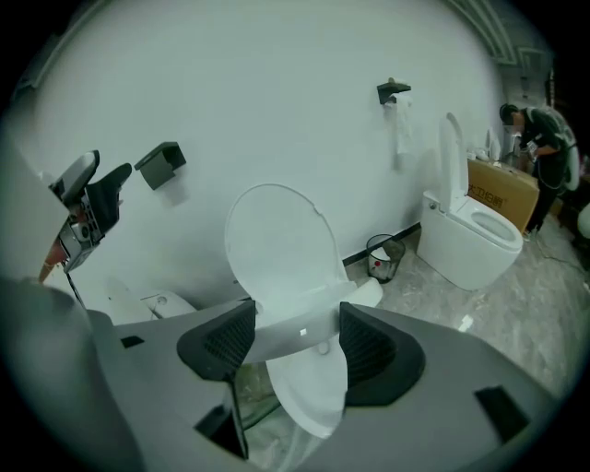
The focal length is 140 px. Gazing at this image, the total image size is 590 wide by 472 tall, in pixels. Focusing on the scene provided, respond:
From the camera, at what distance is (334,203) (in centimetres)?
72.5

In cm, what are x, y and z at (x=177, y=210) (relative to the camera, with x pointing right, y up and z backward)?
(-56.2, 11.7, -53.5)

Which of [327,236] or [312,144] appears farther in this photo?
[312,144]

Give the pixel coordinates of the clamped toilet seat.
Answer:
[303,329]

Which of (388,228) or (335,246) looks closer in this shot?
(335,246)

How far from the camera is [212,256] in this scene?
2.312ft

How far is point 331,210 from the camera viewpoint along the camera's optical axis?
0.743 metres

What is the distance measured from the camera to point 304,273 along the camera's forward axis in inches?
18.84

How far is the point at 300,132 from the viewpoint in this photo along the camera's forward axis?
51.0cm

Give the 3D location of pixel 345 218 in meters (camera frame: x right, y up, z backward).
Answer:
(0.287, 0.102, -0.791)

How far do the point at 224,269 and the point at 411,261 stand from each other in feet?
4.286

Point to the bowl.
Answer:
(309, 402)

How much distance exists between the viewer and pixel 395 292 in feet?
2.460

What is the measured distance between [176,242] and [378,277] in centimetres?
122.9

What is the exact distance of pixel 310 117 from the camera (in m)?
0.483

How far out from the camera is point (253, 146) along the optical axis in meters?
0.498

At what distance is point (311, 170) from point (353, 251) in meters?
0.648

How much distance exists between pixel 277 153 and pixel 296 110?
7.88 inches

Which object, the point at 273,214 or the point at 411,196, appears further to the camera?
the point at 411,196
